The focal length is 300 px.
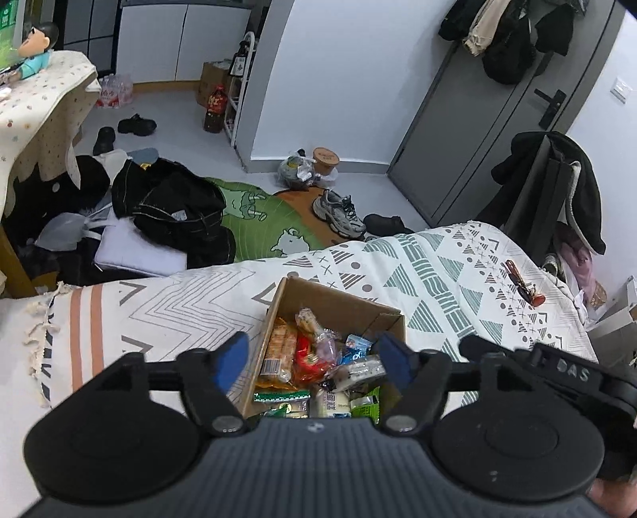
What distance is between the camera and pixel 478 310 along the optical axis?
51.1cm

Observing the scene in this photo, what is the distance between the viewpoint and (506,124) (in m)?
1.020

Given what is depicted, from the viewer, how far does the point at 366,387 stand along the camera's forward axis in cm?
29.8

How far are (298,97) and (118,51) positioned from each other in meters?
1.493

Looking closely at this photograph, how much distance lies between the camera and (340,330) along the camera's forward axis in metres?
0.365

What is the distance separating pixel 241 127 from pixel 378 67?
709 millimetres

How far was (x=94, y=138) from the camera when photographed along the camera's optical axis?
1.146 m

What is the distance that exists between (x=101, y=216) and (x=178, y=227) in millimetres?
294

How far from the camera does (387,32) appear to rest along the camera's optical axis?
0.974 m

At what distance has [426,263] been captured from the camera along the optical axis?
54.7 cm

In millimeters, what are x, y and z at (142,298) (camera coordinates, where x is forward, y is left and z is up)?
(327, 217, -40)

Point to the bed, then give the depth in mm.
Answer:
[438,271], 547 mm

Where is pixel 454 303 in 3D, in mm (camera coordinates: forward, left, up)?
(504, -258, -69)

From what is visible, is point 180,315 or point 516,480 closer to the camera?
point 516,480

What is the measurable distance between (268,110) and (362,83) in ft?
1.484

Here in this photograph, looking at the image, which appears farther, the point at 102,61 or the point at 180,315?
the point at 102,61

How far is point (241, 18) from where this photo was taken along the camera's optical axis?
151.6 cm

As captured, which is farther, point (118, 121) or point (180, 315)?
point (118, 121)
